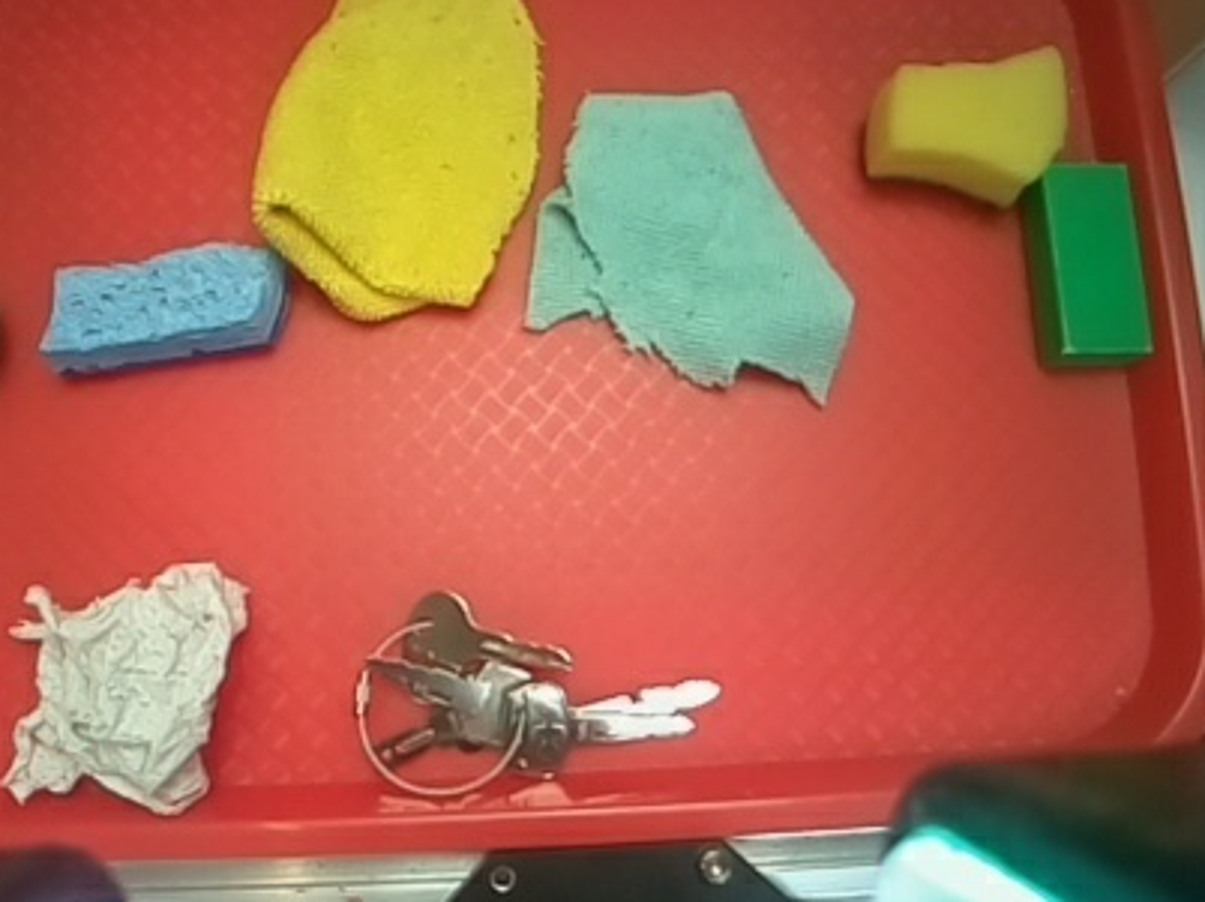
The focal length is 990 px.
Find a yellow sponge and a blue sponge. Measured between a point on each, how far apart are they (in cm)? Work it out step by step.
Yellow sponge: pixel (966, 127), depth ~ 27.8 cm
Blue sponge: pixel (160, 307), depth ~ 27.5 cm
Offset across the image ~ 23.6 cm
Depth offset = 27.8 - 27.5 = 0.3 cm
Straight-line distance = sqrt(offset across the image**2 + depth offset**2) = sqrt(23.6**2 + 0.3**2) = 23.6 cm
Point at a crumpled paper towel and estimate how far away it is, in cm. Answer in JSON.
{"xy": [130, 687], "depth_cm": 24.7}
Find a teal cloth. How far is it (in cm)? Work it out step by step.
Position in the image: (693, 232)
Opposite edges: (559, 189), (844, 282)
Span in pixels = sqrt((844 - 559)**2 + (282 - 189)**2) = 300 px
Physical span ~ 8.9 cm
Distance from the camera = focal length * physical span / span in pixels = 990 * 8.9 / 300 = 29.4 cm
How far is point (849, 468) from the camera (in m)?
0.294
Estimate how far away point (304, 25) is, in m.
0.304
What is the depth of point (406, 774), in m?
0.285
